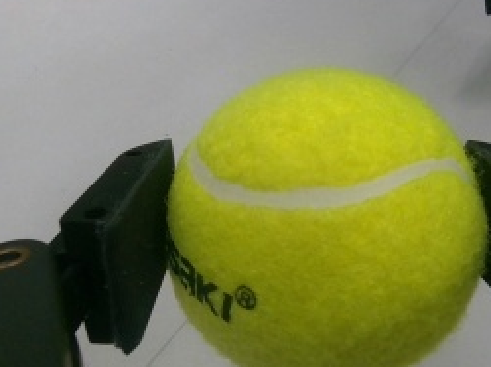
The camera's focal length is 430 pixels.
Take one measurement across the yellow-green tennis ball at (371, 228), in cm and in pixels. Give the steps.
Actual size ≈ 6.7 cm
Endpoints: (170, 228), (486, 228)
Size in pixels = 486 − 170 = 316 px
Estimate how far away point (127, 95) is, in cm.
27.5
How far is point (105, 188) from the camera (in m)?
0.09
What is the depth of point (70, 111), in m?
0.26
